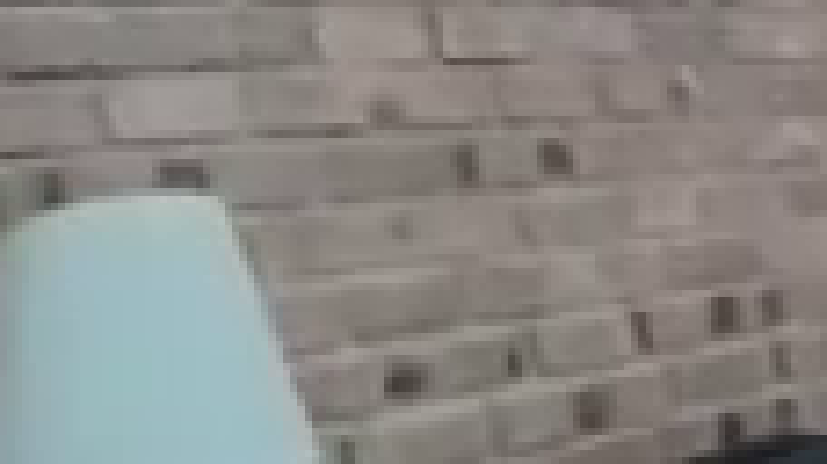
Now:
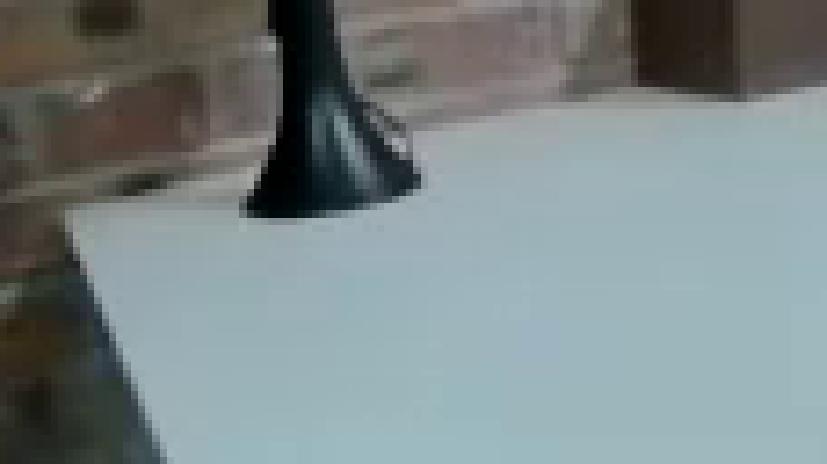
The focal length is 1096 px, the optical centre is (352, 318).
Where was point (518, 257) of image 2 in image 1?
out of view
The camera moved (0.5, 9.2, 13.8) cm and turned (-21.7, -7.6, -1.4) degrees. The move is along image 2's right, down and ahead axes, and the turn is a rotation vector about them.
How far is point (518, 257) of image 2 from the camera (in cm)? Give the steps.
Match in image 1: out of view, so can't triangulate
Estimated depth ≈ 44.2 cm
